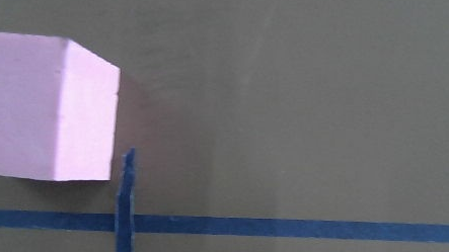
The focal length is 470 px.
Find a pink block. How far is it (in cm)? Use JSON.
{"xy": [27, 105], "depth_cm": 19.2}
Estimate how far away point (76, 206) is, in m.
0.254
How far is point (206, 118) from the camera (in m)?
0.254
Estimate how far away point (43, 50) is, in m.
0.192
